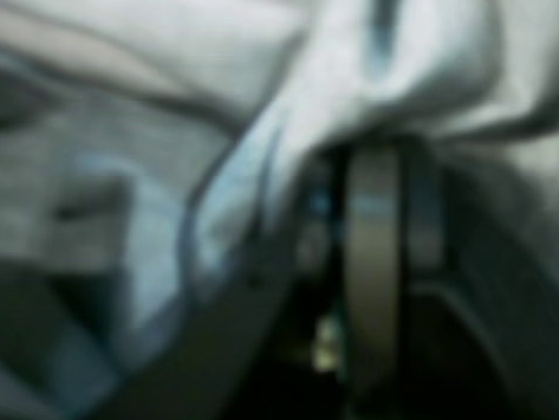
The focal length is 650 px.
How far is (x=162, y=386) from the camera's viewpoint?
70mm

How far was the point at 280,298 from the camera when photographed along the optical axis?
0.271 feet

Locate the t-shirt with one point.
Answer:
[455,69]

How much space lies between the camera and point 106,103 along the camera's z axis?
131mm

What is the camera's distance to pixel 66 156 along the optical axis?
0.428 ft

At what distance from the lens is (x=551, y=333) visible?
0.069 m

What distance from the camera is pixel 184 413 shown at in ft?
0.214
